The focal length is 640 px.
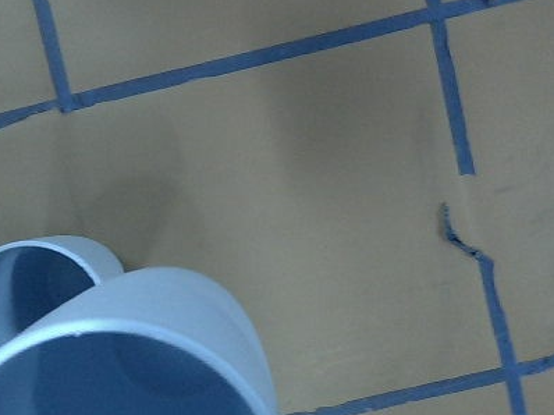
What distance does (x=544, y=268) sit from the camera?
1.403 feet

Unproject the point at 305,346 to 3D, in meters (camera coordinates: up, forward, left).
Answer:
(-0.091, 0.424, -0.019)

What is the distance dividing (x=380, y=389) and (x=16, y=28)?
332mm

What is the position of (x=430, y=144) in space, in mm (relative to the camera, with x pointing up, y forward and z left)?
(40, 418, -98)

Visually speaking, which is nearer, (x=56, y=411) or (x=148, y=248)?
(x=56, y=411)

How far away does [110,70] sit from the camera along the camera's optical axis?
0.406m

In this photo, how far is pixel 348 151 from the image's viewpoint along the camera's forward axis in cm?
41.6

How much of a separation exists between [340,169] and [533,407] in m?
0.204

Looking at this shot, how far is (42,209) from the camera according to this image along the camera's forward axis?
410 millimetres

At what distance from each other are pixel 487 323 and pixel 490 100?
0.472 feet

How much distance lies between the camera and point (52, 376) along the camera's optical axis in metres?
0.194

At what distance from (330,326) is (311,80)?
160mm

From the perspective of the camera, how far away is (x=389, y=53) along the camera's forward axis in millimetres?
413

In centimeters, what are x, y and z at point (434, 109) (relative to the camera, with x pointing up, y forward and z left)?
(6.2, 41.7, -10.0)

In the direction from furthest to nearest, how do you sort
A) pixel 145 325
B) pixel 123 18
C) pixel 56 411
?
pixel 123 18 > pixel 56 411 > pixel 145 325

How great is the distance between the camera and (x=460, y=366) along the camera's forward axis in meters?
0.430

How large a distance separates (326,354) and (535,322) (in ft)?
0.452

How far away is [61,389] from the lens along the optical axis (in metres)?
0.198

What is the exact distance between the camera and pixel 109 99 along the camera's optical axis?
407mm

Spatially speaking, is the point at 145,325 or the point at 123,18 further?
the point at 123,18

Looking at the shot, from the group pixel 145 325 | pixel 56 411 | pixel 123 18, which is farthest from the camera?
pixel 123 18

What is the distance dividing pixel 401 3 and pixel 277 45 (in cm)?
8.1
